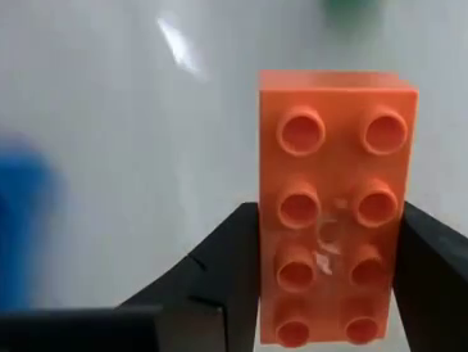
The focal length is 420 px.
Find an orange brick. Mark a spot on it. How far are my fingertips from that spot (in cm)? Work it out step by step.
Where the fingertips would meet: pixel (333, 223), depth ≈ 10.9 cm
Orange brick: pixel (332, 203), depth ≈ 8.6 cm
Ahead = object depth - fingertip depth = 8.6 - 10.9 = -2.3 cm
Right of the fingertips ≈ -0.2 cm
Down from the fingertips ≈ -0.8 cm
Distance = sqrt(ahead^2 + right^2 + down^2) = sqrt((-2.3)^2 + (-0.2)^2 + (-0.8)^2) = 2.4 cm
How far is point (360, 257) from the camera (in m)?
0.09
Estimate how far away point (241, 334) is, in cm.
7.3
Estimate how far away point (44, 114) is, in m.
0.23
